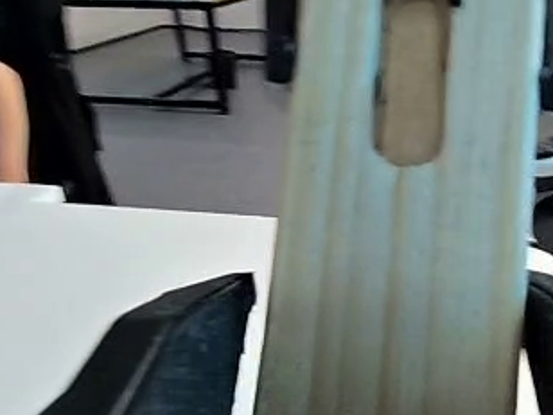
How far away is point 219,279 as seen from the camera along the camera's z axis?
3.85 inches

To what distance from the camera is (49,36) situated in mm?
1225

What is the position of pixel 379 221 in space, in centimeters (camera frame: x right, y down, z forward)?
(1.6, 0.2, 8.5)

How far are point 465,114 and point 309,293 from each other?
3.8 centimetres

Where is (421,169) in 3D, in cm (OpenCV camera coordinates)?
(2.3, -0.6, 8.4)

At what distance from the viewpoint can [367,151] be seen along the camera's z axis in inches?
3.42

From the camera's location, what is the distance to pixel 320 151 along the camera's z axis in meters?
0.089

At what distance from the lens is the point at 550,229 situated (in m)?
0.338

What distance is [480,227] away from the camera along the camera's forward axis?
81mm

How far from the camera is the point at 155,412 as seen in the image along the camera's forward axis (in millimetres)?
67

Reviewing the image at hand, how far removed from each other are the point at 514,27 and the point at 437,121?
0.018 meters

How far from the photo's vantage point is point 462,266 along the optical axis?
0.265 feet

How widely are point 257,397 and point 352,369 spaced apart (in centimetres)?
1.6

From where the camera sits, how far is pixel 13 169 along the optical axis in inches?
44.10

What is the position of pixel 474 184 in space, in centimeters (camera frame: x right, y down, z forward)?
(3.1, -0.4, 8.2)

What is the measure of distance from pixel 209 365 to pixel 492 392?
43 millimetres

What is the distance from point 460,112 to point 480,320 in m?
0.033
